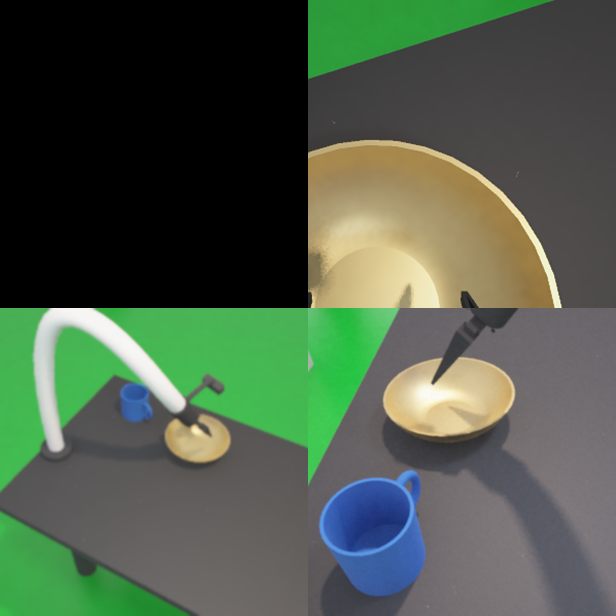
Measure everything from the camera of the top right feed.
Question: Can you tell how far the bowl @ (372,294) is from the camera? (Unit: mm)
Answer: 196 mm

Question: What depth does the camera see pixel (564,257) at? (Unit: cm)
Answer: 22.9 cm

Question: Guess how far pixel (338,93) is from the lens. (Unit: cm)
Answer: 24.3 cm

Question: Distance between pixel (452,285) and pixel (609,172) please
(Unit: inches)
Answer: 5.1 in

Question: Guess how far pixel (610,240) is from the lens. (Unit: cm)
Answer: 23.7 cm

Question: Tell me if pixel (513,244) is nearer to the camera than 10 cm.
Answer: Nope

